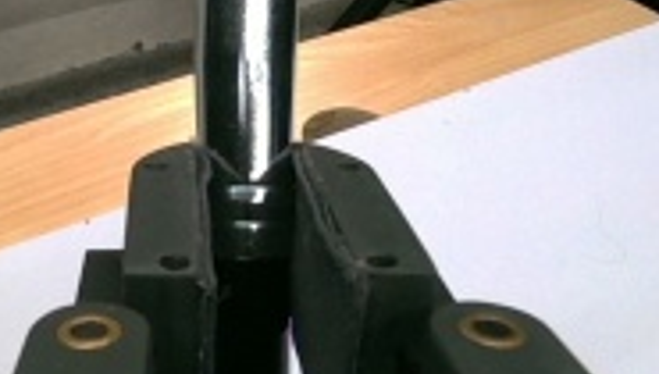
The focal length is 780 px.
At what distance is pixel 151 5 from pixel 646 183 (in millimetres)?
1400

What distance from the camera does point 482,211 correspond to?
1.089ft

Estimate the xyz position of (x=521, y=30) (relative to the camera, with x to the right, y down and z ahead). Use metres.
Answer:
(0.110, -0.093, 0.485)

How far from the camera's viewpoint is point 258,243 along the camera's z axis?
90mm

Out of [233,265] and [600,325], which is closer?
[233,265]

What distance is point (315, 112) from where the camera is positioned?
39.4cm

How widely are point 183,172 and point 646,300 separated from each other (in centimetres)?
25.9

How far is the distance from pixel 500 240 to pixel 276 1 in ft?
0.82

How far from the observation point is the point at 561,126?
0.38 metres

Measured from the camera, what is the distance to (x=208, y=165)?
0.09 m

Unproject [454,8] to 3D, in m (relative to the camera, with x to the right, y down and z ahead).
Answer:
(0.073, -0.109, 0.495)

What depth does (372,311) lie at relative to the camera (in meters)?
0.07

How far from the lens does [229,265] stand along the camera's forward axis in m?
0.09

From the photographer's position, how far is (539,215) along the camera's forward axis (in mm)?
335

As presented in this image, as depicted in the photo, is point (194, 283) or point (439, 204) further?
point (439, 204)

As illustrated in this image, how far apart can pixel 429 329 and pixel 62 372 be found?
0.03m

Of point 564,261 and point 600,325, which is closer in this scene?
point 600,325
